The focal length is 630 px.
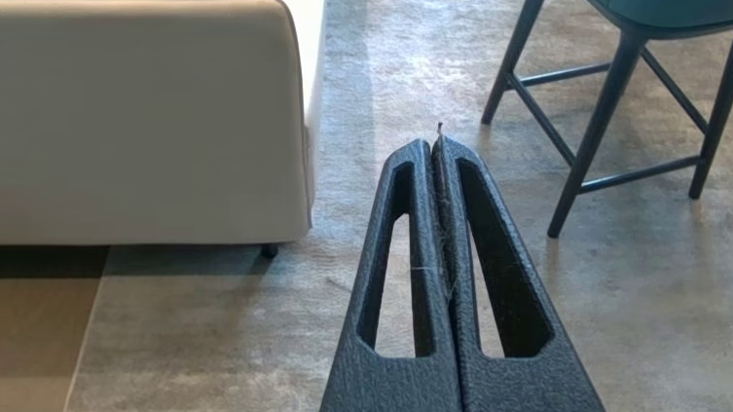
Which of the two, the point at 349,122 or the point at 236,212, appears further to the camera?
the point at 349,122

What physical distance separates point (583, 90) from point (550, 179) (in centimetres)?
34.3

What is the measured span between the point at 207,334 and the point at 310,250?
267 mm

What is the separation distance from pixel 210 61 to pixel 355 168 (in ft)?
2.226

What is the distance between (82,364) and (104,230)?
26.1cm

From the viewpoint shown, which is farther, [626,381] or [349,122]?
[349,122]

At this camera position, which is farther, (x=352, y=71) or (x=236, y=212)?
(x=352, y=71)

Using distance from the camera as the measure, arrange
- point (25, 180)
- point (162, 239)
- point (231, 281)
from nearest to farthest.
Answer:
1. point (25, 180)
2. point (162, 239)
3. point (231, 281)

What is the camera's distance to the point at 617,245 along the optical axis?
4.468ft

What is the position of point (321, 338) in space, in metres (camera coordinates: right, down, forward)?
(-0.087, 0.255, 1.220)

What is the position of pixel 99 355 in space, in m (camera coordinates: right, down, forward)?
(-0.501, 0.279, 1.199)

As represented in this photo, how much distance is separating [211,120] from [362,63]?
853mm

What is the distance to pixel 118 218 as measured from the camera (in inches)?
43.98

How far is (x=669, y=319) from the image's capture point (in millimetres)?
1256

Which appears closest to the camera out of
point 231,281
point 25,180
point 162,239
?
point 25,180

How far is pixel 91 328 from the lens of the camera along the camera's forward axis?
1232mm

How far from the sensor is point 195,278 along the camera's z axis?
1299 millimetres

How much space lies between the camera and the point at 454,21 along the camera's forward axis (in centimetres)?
182.5

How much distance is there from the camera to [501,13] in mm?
1856

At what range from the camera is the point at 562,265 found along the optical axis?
1.332m

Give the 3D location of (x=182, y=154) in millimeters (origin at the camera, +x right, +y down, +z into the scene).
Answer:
(-287, -80, 982)

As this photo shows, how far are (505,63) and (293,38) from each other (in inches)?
28.29

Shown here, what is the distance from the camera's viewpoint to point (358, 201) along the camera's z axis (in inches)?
55.76
